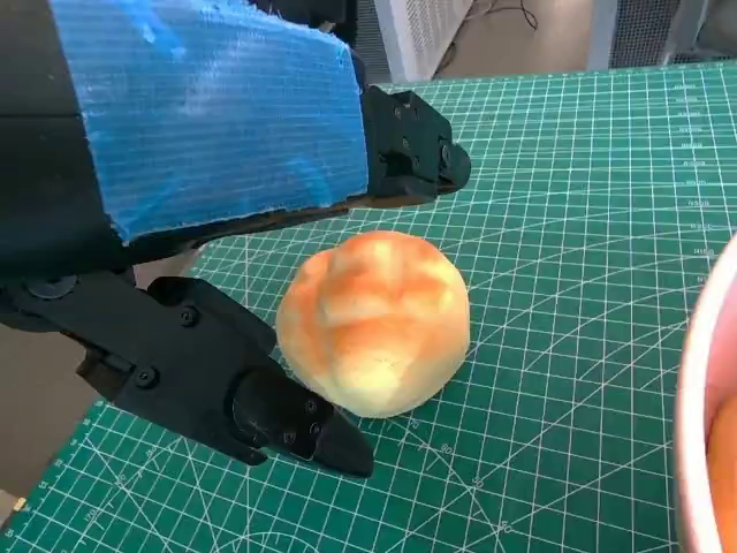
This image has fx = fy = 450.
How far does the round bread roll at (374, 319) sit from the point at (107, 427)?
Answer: The 3D distance between the point at (107, 427) and the round bread roll at (374, 319) comes to 14 centimeters.
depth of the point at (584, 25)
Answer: The estimated depth of the point at (584, 25) from the camera is 168 centimeters.
